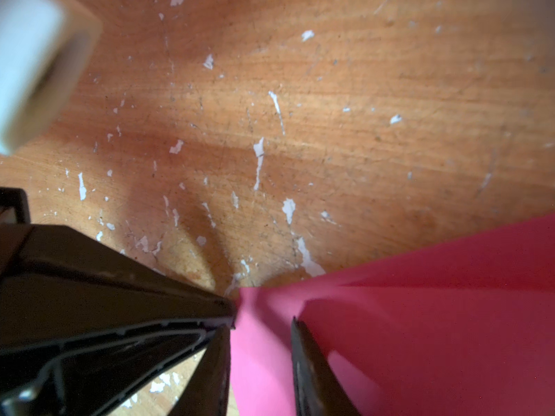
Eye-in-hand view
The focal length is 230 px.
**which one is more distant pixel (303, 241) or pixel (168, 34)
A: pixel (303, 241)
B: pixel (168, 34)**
B

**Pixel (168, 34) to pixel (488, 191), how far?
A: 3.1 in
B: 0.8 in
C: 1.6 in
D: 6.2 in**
D

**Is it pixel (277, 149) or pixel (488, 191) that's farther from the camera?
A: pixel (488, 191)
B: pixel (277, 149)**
B

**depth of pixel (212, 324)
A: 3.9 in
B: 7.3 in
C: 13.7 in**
A

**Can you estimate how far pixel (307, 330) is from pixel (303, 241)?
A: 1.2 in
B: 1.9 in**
A

